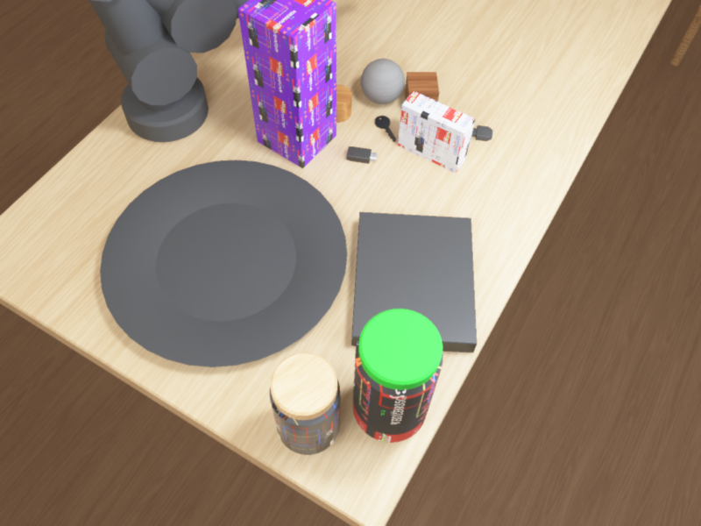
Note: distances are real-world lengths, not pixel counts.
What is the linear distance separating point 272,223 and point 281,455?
26.7 centimetres

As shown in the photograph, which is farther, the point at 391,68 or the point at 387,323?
the point at 391,68

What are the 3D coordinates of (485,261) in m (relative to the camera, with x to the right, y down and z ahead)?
(0.151, -0.001, 0.768)

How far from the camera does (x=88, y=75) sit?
2.210 m

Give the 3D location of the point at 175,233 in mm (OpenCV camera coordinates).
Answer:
(-198, -33, 777)

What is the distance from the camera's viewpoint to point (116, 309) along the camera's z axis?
0.713 metres

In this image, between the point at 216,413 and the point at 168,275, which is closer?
the point at 216,413

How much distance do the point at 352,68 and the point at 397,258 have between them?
1.058 feet

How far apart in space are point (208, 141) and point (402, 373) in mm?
454

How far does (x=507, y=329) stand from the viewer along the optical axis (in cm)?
174.8

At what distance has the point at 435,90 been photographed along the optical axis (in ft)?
2.808

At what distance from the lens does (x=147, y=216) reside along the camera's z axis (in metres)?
0.780

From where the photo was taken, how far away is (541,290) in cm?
181.0

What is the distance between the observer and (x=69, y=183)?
2.683ft

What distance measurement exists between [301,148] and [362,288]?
0.637ft

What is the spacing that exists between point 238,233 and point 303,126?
0.466 feet

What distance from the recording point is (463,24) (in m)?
0.981

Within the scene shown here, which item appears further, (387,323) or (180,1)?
(180,1)

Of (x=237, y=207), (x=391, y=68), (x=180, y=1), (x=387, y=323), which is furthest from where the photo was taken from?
(x=391, y=68)

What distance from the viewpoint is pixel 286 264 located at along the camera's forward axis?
75.7 centimetres

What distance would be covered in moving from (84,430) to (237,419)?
1.082 metres

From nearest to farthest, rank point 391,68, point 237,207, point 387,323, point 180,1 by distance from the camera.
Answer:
point 387,323
point 180,1
point 237,207
point 391,68

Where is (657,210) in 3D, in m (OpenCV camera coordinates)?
(0.877, -0.149, 1.955)
